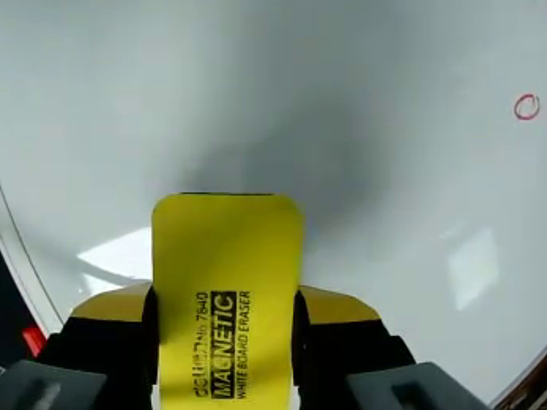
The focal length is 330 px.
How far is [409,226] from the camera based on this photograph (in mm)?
182

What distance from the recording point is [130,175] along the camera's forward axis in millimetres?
149

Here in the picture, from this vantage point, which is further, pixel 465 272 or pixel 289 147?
pixel 465 272

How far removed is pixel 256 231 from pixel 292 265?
0.016m

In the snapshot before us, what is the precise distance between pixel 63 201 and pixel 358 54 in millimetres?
174

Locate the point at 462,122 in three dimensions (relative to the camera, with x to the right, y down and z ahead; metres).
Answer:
(0.122, -0.046, 0.182)

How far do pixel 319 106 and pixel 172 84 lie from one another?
0.244 feet

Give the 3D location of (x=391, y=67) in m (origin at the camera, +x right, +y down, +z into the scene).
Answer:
(0.069, -0.074, 0.168)

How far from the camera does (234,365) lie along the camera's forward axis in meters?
0.099

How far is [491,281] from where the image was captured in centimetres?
20.4

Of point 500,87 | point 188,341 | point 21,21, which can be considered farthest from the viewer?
point 500,87

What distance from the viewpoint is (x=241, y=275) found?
0.324 ft

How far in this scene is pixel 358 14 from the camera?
0.161 m

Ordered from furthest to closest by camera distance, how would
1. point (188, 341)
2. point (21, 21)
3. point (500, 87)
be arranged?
point (500, 87) > point (21, 21) > point (188, 341)

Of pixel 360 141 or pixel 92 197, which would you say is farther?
pixel 360 141

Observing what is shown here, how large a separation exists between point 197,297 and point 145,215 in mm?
73

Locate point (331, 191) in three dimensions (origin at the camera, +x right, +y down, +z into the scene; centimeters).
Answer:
(3.0, -0.6, 16.9)

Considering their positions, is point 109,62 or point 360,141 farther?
point 360,141

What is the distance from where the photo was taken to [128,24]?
0.138 m

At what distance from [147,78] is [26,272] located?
0.417ft

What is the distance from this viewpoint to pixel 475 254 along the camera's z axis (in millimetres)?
196

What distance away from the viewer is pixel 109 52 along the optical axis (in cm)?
13.8

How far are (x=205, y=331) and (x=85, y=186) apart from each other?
0.324 feet
